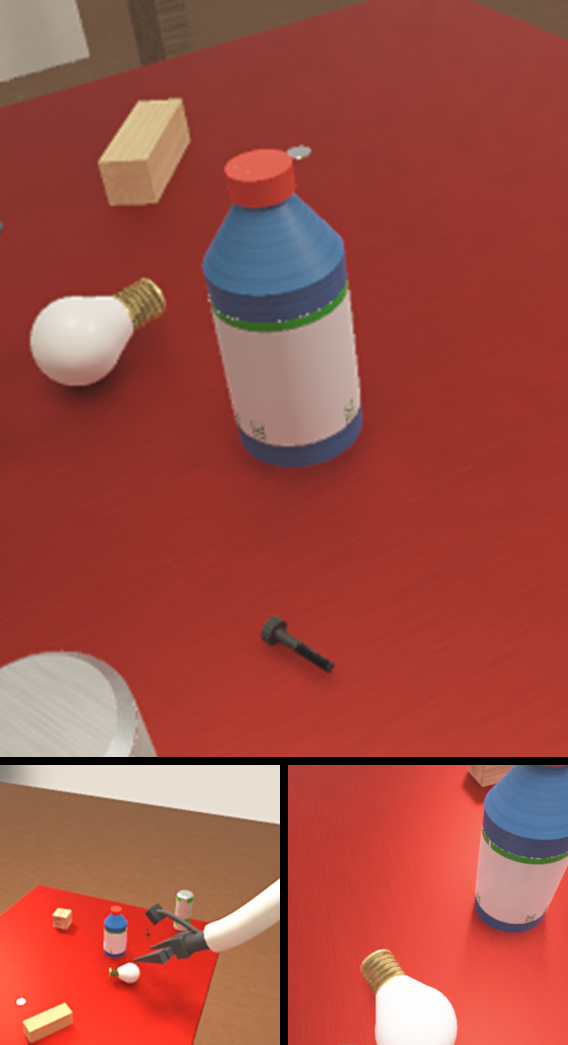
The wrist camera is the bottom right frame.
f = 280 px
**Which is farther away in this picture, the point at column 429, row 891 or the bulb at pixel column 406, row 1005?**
The point at column 429, row 891 is the farther one.

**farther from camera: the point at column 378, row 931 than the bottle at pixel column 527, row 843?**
yes

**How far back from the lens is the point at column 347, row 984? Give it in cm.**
Maybe 23.1 cm.

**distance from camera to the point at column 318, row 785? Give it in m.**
0.410 m or so.

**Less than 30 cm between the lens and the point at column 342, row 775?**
no

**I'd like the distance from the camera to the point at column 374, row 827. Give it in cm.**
Depth: 34.8 cm.

